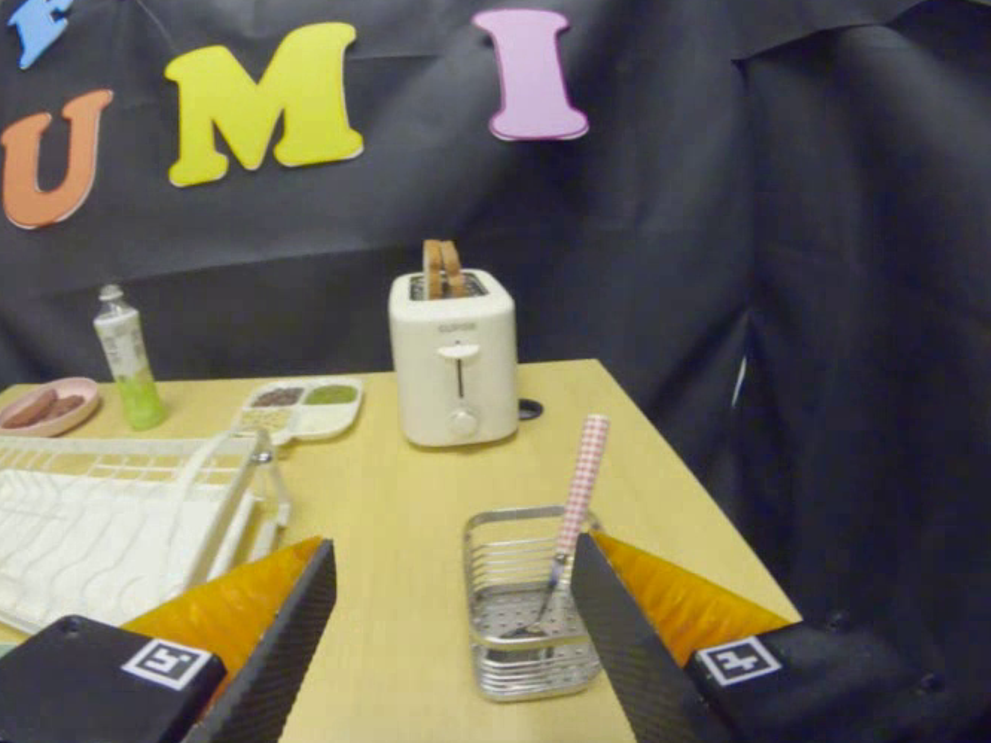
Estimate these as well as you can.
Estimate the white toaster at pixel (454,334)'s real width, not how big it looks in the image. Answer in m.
approximately 0.119 meters
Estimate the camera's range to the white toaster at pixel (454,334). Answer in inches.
approximately 17.6 inches
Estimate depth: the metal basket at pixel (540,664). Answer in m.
approximately 0.213 meters
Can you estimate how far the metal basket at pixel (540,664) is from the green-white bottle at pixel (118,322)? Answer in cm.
approximately 62.1 centimeters
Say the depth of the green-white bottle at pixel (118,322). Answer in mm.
approximately 504 millimeters
